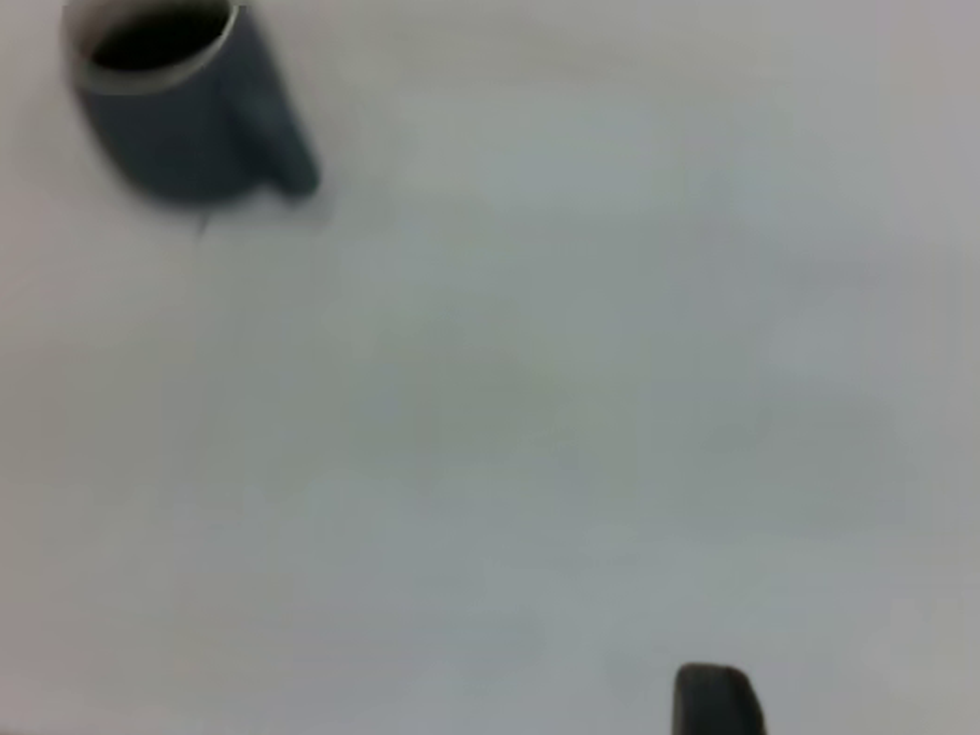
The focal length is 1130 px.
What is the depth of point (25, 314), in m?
0.529
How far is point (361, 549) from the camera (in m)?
0.482
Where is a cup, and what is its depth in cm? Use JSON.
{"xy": [182, 96], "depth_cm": 47.9}
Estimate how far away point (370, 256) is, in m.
0.540
